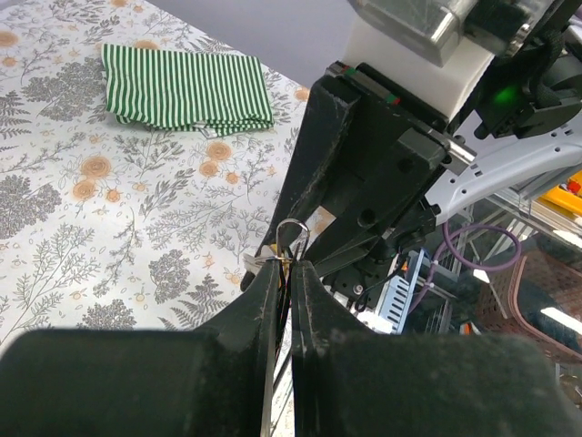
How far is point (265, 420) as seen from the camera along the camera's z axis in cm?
7.0

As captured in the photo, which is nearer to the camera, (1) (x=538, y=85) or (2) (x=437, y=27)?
(2) (x=437, y=27)

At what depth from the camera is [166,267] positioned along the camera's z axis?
0.469m

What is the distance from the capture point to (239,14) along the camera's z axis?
0.704 metres

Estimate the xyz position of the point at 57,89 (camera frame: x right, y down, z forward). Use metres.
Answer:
(-0.378, -0.214, 0.561)

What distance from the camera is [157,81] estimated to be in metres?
0.600

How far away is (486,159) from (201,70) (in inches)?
19.78

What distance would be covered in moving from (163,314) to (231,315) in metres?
0.394

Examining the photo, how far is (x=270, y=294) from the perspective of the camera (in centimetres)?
10.2

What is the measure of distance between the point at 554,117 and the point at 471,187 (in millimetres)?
187

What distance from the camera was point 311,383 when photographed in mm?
51

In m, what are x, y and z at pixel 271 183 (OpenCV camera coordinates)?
(-0.035, -0.065, 0.577)

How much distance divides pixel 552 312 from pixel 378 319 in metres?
0.444

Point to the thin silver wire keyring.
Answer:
(293, 237)

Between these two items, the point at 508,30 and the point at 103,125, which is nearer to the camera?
the point at 508,30

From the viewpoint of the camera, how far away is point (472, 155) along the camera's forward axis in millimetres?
157

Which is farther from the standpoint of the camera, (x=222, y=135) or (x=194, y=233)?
(x=222, y=135)

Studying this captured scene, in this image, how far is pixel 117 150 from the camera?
1.753 feet
